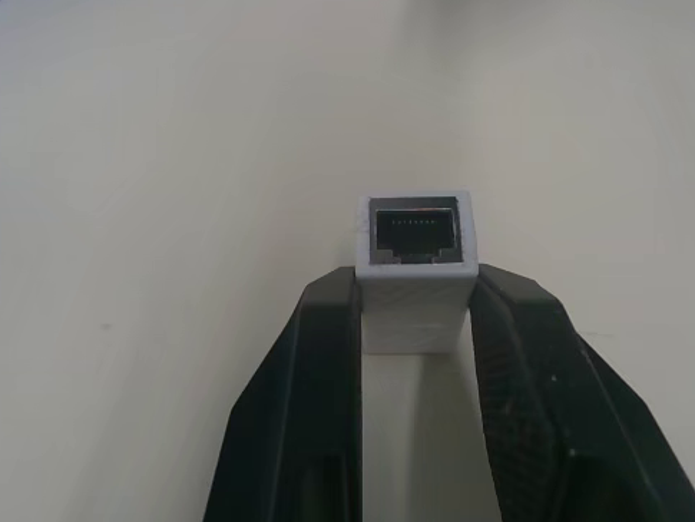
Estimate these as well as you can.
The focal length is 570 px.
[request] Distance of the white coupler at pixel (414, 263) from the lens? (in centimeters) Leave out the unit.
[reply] 9.2
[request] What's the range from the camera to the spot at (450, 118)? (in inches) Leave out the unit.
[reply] 5.5
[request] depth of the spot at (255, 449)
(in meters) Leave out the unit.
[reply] 0.063
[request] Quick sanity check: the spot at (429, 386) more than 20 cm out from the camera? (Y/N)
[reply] N
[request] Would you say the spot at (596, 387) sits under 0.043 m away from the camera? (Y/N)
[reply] N
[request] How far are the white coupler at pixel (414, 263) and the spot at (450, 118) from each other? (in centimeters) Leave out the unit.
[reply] 6.2
